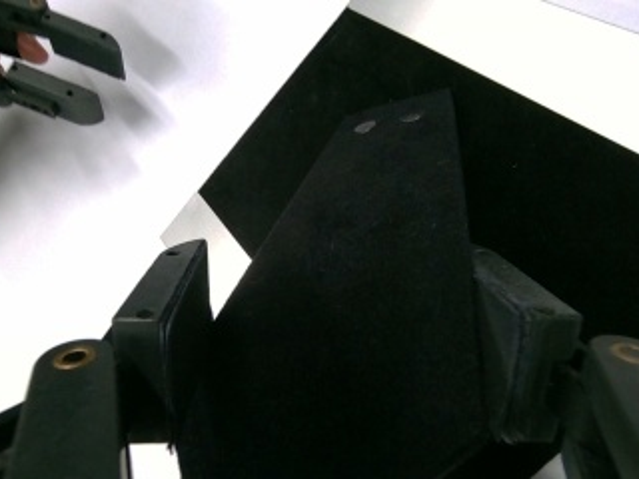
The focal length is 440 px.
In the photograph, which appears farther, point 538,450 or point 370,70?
point 370,70

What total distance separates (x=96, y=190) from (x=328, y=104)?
5.67 inches

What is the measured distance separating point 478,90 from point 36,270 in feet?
0.807

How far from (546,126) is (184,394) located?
133 millimetres

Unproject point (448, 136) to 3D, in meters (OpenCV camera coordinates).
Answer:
(0.035, -0.029, 0.124)

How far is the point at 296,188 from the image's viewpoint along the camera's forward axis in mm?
175

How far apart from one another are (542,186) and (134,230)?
17.9 centimetres

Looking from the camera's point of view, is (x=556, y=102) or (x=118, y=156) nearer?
(x=556, y=102)

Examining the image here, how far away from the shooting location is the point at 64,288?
0.225 m

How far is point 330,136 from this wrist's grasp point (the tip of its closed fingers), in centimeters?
7.8

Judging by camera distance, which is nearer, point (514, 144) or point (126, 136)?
point (514, 144)

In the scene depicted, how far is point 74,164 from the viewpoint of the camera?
0.828ft

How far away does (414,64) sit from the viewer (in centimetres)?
16.9

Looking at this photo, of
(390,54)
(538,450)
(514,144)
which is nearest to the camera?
(538,450)

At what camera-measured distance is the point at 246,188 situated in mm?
186

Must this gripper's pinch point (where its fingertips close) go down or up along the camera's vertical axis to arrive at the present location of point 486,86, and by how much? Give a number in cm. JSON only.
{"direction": "up", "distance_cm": 5.9}

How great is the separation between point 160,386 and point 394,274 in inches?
1.83

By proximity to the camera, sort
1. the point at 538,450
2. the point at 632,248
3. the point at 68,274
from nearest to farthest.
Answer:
the point at 538,450, the point at 632,248, the point at 68,274

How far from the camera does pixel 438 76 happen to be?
0.163 m

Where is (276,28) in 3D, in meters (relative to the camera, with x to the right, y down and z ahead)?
(-0.021, -0.103, 0.211)

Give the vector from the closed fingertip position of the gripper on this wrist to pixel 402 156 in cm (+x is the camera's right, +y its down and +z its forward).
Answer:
(2.3, -2.9, 1.0)

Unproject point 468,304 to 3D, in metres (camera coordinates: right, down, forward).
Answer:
(0.025, 0.011, 0.076)

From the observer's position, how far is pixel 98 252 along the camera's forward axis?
0.724 feet

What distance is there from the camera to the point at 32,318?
22.9 cm

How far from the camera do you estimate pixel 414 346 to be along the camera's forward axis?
73mm

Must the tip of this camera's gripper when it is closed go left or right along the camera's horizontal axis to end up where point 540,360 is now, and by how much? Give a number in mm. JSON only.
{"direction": "right", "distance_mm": 35}

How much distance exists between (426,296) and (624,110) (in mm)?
104
